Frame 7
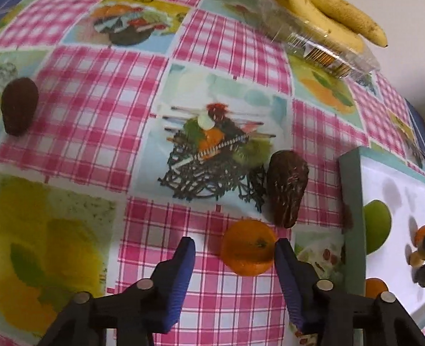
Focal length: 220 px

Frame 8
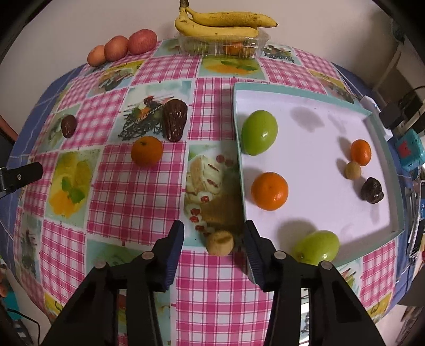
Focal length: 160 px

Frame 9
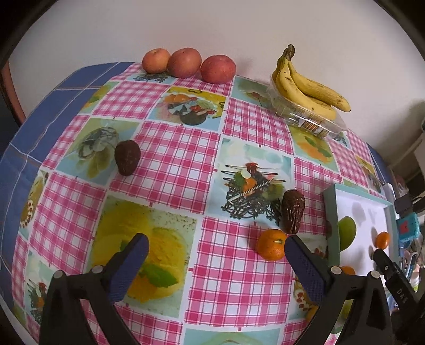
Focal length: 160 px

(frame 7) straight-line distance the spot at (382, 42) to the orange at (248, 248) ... 36 cm.
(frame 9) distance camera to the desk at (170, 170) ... 20 cm.
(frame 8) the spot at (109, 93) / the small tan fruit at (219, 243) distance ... 32 cm.
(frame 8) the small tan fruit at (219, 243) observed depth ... 13 cm.
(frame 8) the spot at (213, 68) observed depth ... 24 cm.
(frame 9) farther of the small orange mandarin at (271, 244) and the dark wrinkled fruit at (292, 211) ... The dark wrinkled fruit.
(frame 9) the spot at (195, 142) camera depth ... 22 cm.
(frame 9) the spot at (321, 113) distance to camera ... 25 cm.
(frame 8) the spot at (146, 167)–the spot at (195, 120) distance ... 9 cm.
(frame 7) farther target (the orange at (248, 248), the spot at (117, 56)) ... The spot at (117, 56).
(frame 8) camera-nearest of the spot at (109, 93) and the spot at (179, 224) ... The spot at (179, 224).
